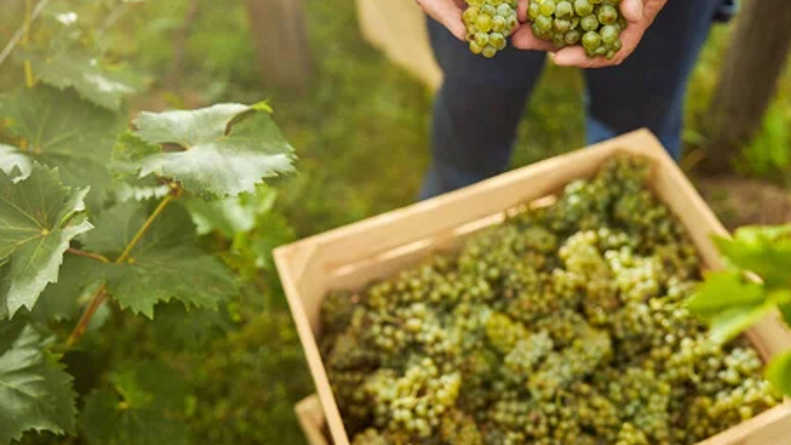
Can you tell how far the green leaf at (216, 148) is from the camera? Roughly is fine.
0.87 metres from the camera.
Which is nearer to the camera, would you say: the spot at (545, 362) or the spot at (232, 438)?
That would be the spot at (545, 362).
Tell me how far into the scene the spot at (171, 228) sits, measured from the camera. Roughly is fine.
It's 0.94 metres away.
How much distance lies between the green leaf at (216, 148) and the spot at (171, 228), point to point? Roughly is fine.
Just about 0.11 metres.
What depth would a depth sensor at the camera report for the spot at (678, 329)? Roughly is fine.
The camera is 0.98 metres from the spot at (678, 329).
